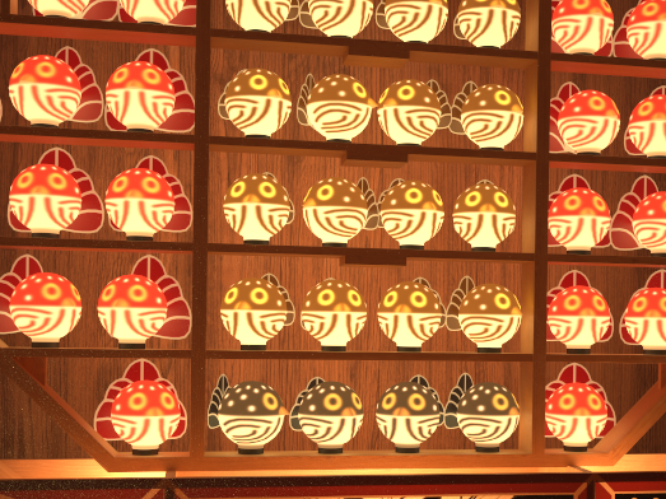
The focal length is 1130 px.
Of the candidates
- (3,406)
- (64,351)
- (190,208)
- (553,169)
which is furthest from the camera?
(553,169)

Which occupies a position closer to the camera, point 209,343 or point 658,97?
point 658,97

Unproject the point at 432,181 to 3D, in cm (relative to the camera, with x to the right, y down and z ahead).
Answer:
(27, -18, 306)

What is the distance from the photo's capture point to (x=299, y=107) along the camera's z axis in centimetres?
244

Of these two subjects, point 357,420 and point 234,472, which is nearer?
point 357,420

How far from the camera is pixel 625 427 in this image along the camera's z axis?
97.3 inches

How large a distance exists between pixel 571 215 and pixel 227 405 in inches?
33.4

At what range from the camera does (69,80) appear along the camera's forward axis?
7.73ft

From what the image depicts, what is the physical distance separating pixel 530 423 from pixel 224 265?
96 cm

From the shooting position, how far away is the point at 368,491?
2.23 m

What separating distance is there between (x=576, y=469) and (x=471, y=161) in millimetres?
711

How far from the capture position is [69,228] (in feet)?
7.99

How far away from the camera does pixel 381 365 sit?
9.88 feet

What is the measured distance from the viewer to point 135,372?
244 cm

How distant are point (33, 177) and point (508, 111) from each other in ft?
3.25

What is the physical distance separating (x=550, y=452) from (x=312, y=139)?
3.56 feet

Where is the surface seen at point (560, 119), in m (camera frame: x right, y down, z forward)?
(0.51, -0.29, 2.51)

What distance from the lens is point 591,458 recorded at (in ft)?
7.94

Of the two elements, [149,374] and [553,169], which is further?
[553,169]

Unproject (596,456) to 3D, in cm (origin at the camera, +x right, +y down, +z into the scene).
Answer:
(58, 46, 242)

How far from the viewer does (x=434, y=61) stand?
2.52 meters

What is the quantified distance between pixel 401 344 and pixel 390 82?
91 cm

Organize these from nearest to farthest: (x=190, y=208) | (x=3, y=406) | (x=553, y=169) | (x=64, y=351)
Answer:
(x=64, y=351), (x=190, y=208), (x=3, y=406), (x=553, y=169)
